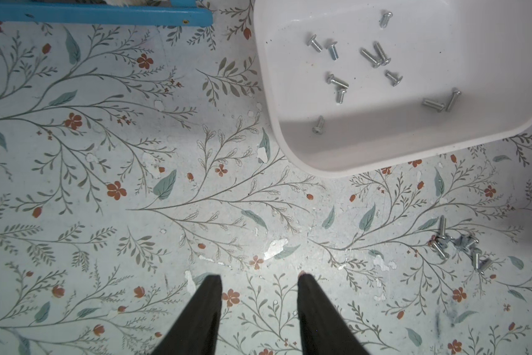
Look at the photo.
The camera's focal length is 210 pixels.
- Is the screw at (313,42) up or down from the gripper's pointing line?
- up
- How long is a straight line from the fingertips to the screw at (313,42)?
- around 21.7 cm
